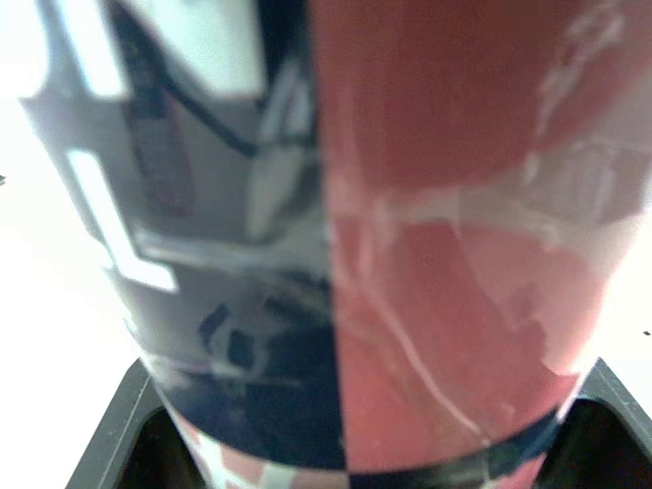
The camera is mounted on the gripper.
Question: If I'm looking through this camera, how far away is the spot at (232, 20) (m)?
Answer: around 0.033 m

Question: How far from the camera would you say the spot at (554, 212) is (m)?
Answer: around 0.044 m

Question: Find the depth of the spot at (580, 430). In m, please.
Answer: around 0.063 m

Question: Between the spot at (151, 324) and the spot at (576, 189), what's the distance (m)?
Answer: around 0.055 m

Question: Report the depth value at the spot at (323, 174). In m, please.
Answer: around 0.038 m

